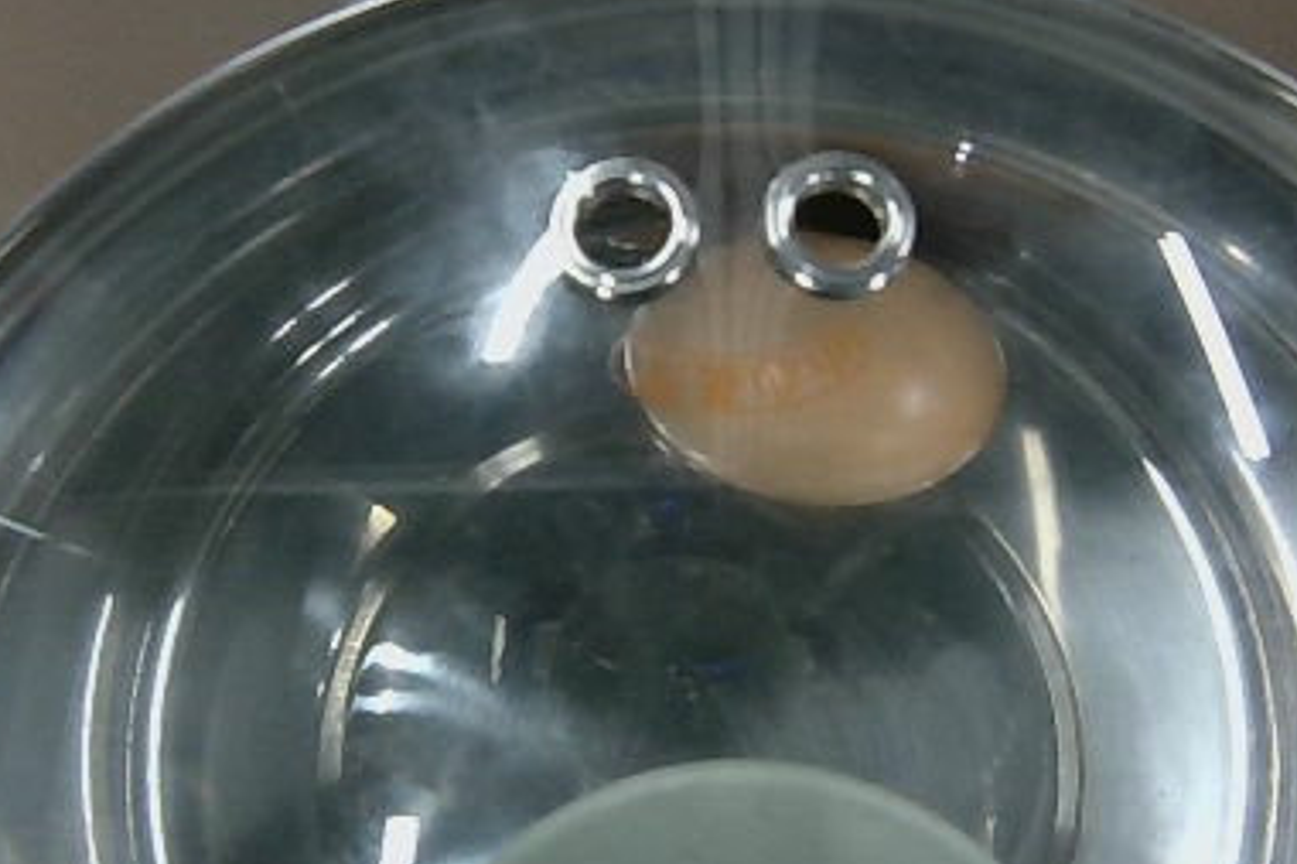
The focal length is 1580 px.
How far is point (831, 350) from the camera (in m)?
0.229
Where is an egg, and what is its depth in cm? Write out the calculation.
Pixel: (810, 401)
Edge pixels: (619, 352), (1001, 401)
Apparent span = √((1001 − 619)² + (401 − 352)²) = 385 px
Real span ≈ 5.7 cm
Depth = focal length × real span / apparent span = 1580 × 5.7 / 385 = 23.4 cm
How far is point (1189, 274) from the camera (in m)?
0.209
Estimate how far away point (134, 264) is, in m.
0.195
